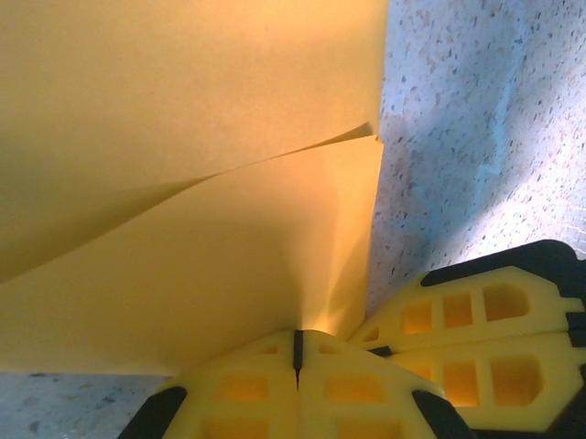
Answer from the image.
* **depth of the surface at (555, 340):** 7.4 cm
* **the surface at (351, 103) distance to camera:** 7.4 cm
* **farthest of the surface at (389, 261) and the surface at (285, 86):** the surface at (389, 261)
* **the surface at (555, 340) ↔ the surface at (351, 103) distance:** 6.6 cm
